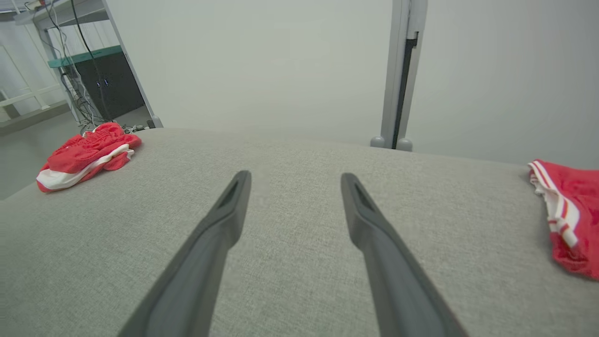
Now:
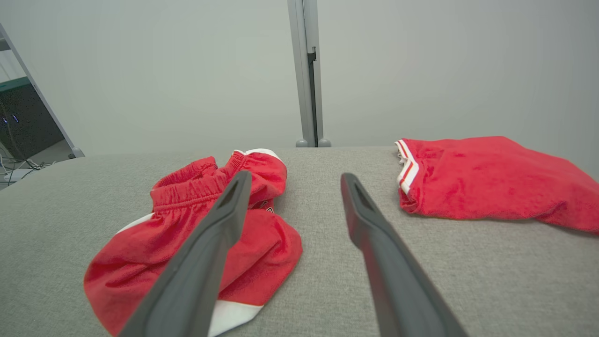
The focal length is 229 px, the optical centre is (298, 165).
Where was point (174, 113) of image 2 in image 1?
[248, 93]
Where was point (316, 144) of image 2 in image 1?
[394, 143]
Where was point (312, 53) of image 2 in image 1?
[413, 39]
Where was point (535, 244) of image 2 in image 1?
out of view
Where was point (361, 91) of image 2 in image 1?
[465, 89]
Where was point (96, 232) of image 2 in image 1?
[181, 215]
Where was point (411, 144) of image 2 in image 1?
[551, 169]
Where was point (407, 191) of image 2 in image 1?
[573, 241]
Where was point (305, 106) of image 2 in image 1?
[390, 100]
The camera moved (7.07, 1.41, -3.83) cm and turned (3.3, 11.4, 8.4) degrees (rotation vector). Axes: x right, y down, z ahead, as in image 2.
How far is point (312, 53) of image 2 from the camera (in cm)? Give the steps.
In image 1: (413, 39)
Lens distortion: small
Corrected for the turn = (413, 39) rotated by (-3.3, -11.4, -8.4) degrees = (342, 52)
Disparity in x = 342 - 312 = 30 px
Pixels from centre = 342 - 298 = 44 px
Depth = (focal length × move right - pixels from centre × move ahead) / disparity = (229 × 7.07 - 44 × (-3.83)) / 30 = (1619.03 - (-168.52)) / 30 = 1787.55 / 30 = 59.6 cm
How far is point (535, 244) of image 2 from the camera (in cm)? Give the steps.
In image 1: out of view, so can't triangulate
Depth ≈ 20.0 cm
